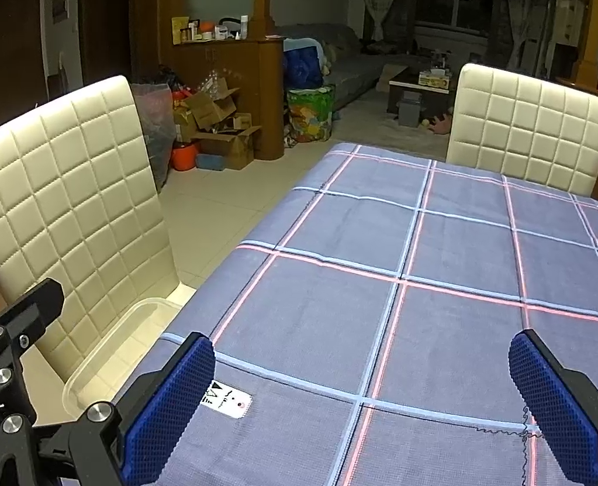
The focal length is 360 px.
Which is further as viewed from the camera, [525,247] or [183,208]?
[183,208]

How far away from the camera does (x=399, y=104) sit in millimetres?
3198

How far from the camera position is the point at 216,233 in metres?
1.863

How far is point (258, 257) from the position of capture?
0.449 metres

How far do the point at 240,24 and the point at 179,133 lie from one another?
0.865 metres

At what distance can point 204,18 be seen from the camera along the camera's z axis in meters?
2.358

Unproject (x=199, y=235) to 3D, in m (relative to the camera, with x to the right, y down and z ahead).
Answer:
(-0.528, -0.035, 1.848)

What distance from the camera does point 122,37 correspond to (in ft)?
9.014

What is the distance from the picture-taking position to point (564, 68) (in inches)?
114.66

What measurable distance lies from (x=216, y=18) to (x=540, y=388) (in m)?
2.970

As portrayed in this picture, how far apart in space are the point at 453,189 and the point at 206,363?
0.580m

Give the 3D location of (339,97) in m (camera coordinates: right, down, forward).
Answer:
(0.365, -1.437, 3.364)

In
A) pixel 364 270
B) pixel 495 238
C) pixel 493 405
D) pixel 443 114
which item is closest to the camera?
pixel 493 405

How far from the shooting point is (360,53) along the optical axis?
5160 millimetres

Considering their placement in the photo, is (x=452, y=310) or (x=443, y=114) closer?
(x=452, y=310)

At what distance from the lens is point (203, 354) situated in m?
0.105

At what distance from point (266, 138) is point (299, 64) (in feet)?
2.393

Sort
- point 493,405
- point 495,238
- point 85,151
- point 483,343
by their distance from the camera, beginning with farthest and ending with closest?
point 85,151
point 495,238
point 483,343
point 493,405

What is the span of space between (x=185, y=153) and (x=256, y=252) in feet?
7.189

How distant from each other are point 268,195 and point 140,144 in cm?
152.2

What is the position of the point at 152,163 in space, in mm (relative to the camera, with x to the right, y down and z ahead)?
(-974, -507, 2195)

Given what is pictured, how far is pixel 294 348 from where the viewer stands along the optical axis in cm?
33.7

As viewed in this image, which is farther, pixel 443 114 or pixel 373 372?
pixel 443 114
